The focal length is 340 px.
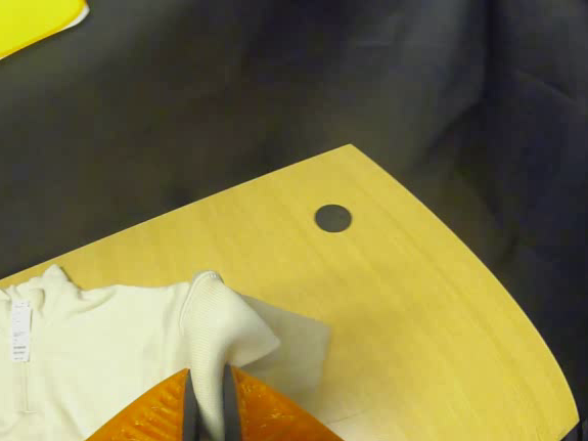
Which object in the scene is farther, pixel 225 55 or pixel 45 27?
pixel 225 55

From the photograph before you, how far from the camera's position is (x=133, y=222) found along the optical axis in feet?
1.712

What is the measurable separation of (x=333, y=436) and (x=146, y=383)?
31.6cm

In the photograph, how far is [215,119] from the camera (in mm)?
465

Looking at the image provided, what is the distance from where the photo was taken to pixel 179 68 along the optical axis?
0.377 meters

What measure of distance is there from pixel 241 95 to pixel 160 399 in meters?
0.465

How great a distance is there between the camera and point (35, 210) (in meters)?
0.394

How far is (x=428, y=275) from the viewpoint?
42.0cm

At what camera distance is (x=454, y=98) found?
2.074 ft

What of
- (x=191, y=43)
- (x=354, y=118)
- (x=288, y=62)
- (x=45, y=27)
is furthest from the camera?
(x=354, y=118)

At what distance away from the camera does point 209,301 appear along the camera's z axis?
147mm

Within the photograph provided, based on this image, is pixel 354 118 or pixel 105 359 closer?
pixel 105 359

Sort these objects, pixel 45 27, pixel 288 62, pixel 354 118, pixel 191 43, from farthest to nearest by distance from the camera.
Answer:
1. pixel 354 118
2. pixel 288 62
3. pixel 191 43
4. pixel 45 27

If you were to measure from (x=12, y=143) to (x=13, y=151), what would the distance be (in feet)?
0.049

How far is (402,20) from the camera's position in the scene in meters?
0.476

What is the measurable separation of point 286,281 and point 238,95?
313 millimetres

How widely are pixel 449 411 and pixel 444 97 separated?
657 mm

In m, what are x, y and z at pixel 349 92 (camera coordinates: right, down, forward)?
(0.112, -0.259, 0.552)

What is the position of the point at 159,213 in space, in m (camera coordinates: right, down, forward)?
(-0.235, -0.015, 0.538)

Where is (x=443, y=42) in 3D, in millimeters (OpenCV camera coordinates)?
(338, -404, 530)

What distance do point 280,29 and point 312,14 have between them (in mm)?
63

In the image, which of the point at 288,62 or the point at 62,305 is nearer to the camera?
the point at 62,305

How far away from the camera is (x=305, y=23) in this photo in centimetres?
41.4
